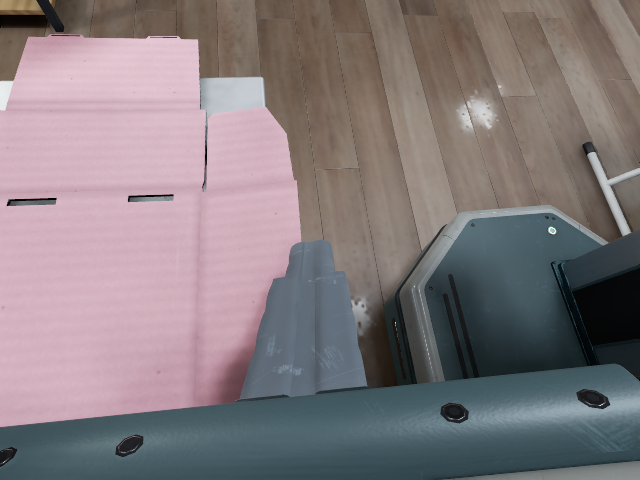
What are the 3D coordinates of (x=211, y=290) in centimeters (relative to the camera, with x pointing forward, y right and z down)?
(22.5, -6.4, 3.0)

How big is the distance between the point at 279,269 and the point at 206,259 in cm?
4.6

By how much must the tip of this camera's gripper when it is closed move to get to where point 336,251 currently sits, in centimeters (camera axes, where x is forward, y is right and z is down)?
(87.7, 5.1, 2.1)

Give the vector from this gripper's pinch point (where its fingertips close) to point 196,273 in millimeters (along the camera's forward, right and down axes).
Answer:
(21, -70, 8)

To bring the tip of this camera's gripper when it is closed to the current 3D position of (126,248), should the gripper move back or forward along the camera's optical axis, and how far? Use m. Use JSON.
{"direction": "forward", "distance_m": 0.023}

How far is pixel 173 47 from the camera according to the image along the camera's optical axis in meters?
0.29

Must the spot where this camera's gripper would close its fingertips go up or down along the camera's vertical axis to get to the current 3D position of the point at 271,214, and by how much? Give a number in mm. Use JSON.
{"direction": "up", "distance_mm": 28}

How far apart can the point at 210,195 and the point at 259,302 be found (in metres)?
0.08

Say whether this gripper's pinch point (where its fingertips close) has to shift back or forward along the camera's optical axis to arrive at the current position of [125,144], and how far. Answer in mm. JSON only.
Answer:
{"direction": "forward", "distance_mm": 49}

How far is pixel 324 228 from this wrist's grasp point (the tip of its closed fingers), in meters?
0.90

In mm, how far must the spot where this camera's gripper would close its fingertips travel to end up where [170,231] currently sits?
95

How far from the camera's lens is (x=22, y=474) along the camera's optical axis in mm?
66

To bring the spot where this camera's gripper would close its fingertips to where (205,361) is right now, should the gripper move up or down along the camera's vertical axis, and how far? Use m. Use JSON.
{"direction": "down", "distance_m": 0.055}

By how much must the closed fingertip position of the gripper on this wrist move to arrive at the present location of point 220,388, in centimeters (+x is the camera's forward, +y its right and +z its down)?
(-0.4, -5.0, 6.8)

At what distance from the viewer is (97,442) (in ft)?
0.23

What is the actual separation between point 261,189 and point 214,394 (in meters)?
0.12

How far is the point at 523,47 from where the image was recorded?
147.5 centimetres

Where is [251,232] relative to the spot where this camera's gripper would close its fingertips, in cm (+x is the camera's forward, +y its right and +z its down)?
(2.8, -3.9, -1.7)

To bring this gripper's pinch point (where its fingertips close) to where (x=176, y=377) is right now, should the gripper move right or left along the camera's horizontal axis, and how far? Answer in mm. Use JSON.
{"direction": "left", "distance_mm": 74}

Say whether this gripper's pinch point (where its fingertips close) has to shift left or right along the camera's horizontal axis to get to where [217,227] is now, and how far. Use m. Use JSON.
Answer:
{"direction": "left", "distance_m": 0.060}
